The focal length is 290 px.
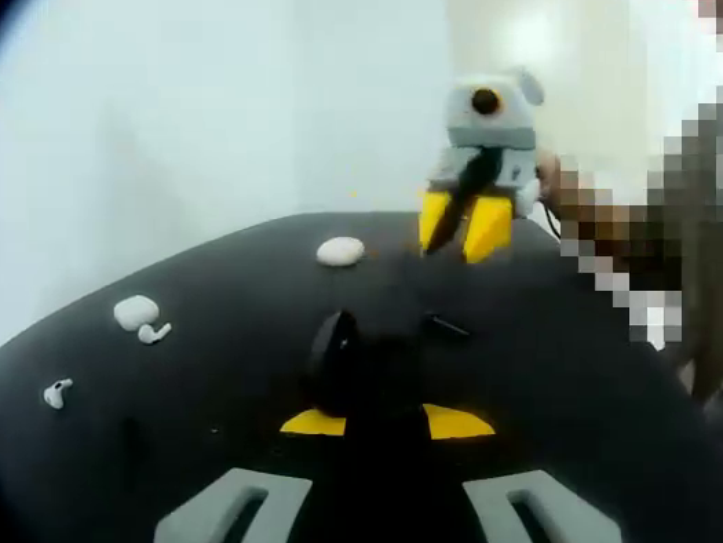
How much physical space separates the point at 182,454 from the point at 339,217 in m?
0.664

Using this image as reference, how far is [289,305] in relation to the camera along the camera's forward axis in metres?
0.243

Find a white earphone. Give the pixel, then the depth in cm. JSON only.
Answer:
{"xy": [154, 334], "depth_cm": 19.2}

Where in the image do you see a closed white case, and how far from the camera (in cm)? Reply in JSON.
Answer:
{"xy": [340, 251], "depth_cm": 34.3}

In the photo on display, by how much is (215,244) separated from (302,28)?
2.318ft

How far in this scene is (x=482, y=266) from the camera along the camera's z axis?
0.294m

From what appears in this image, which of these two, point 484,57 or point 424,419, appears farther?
point 484,57

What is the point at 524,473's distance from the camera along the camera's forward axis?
0.057 m

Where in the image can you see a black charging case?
(335,346)

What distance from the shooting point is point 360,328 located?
0.198 meters

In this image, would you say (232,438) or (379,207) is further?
(379,207)

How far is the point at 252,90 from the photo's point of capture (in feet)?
2.032

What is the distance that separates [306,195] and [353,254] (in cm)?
59.7

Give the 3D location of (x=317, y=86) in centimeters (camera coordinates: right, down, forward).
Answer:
(-14.1, -54.0, 72.5)

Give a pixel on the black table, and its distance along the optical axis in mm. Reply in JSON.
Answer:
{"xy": [599, 387], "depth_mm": 103}

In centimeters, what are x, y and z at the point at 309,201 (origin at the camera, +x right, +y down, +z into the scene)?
(-16.5, -21.5, 88.2)

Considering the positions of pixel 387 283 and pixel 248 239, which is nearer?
pixel 387 283

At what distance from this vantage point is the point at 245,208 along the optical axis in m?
0.694

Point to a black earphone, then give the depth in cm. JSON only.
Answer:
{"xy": [445, 327], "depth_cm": 18.8}

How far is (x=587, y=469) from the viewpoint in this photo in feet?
0.216

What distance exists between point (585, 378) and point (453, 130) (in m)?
0.208

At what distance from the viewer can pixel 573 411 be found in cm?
9.6
